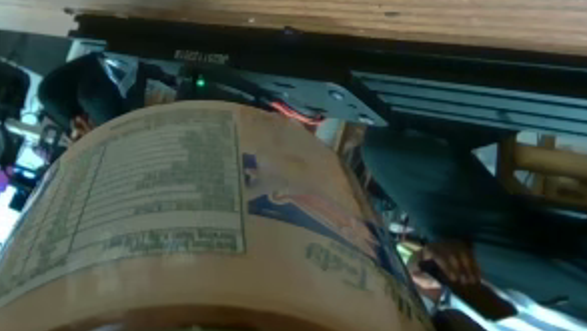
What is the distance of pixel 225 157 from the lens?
0.093 m

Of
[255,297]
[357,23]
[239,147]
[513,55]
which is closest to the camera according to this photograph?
[255,297]

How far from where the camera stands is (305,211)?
88 mm

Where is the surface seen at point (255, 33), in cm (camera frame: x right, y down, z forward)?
(-2.3, -7.8, 38.0)

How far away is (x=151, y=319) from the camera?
2.71 inches

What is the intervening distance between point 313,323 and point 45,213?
43 mm

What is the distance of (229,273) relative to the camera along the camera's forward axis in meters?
0.075

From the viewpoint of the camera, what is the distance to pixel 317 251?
83 mm

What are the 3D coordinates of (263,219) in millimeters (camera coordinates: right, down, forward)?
(-4, 7, 84)

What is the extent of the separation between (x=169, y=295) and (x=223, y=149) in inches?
1.14

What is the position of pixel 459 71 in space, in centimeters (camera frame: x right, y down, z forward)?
(7.7, -4.5, 31.3)

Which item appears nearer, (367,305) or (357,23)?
(367,305)

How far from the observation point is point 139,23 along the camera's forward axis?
437mm

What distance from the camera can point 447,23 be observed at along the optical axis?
286 millimetres

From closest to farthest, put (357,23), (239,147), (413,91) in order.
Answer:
(239,147) < (357,23) < (413,91)

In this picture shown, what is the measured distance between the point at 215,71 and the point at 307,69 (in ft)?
0.219

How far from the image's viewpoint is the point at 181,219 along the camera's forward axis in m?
0.082

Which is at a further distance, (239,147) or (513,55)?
(513,55)

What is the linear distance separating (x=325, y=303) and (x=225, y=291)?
0.038 ft

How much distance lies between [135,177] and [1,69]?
4750 millimetres

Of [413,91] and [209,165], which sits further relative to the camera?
[413,91]

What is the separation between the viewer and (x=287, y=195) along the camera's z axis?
0.090 metres

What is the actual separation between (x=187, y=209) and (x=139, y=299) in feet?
0.051
